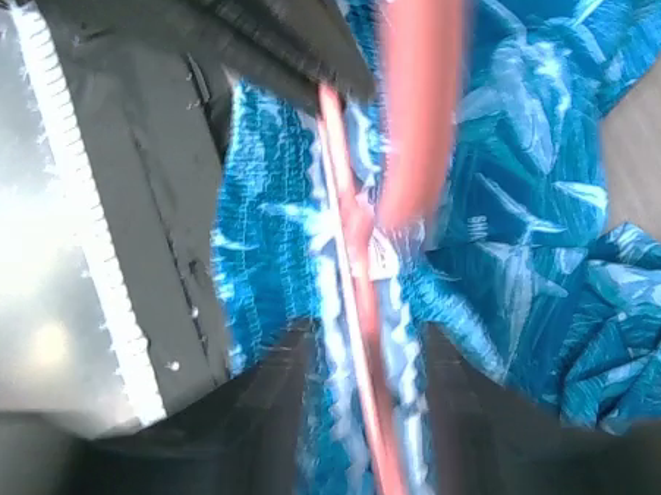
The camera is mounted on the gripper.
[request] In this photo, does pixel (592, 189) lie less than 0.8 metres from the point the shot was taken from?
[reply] Yes.
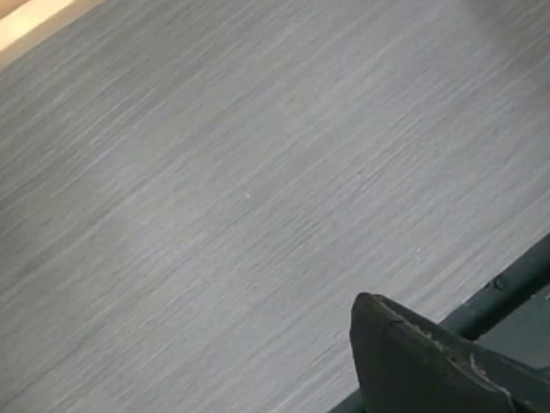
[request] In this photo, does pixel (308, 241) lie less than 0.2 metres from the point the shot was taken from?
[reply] No.
